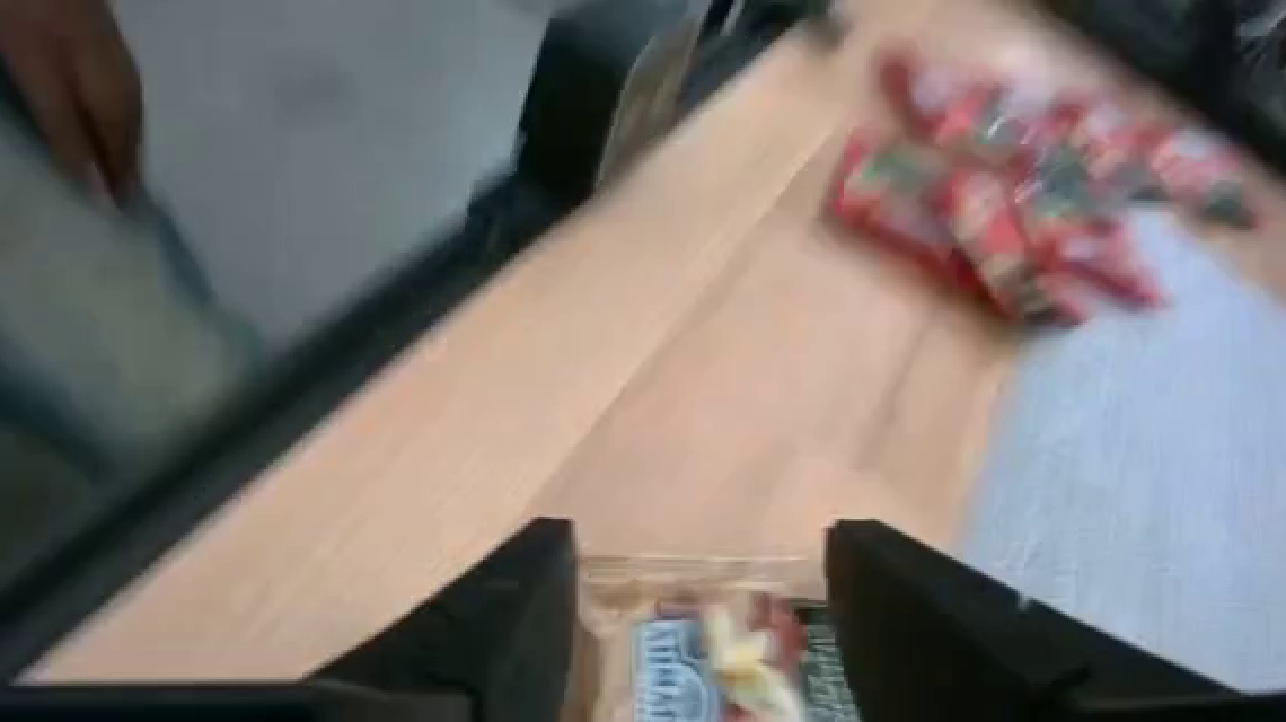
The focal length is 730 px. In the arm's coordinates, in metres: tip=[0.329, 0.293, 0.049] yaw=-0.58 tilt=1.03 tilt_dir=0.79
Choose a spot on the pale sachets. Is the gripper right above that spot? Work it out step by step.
Pale sachets: at (723, 702)
Where the gripper would land: (611, 629)
Gap right in the image ~ 0.023 m
Gap up in the image ~ -0.011 m
Image right, in the arm's axes = (cos(yaw), sin(yaw)) = (cos(-0.58), sin(-0.58)) = (0.836, -0.548)
Image up, in the arm's axes = (-sin(yaw), cos(yaw)) = (0.548, 0.836)
Move = gap right * image right + gap up * image up = 0.023 * (0.836, -0.548) + (-0.011) * (0.548, 0.836) = (0.013, -0.022) m
New position = tip + move = (0.329, 0.293) + (0.013, -0.022) = (0.342, 0.271) m
Length of the move = sqrt(0.013**2 + (-0.022)**2) = 0.026 m
Lined up (within 0.02 m)? 0.026 >= 0.02, so no
